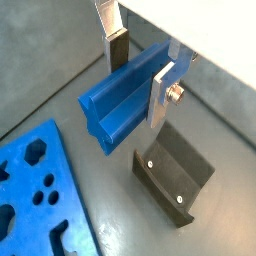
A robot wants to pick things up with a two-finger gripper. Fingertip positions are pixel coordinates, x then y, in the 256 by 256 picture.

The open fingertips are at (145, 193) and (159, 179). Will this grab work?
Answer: Yes

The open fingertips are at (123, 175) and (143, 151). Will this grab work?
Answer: No

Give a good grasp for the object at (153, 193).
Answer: [[148, 196], [160, 182]]

